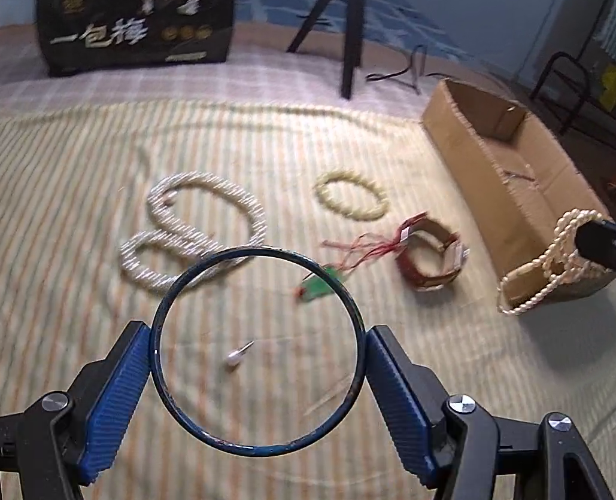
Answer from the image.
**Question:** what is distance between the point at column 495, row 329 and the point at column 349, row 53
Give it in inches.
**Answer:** Roughly 14 in

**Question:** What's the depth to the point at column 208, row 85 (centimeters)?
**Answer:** Roughly 37 cm

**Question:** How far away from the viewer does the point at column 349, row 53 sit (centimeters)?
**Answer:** Roughly 41 cm

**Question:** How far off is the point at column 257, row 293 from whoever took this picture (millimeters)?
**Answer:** Roughly 235 mm

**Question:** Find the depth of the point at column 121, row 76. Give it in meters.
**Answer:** Roughly 0.35 m

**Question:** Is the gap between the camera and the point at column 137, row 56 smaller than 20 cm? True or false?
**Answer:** False

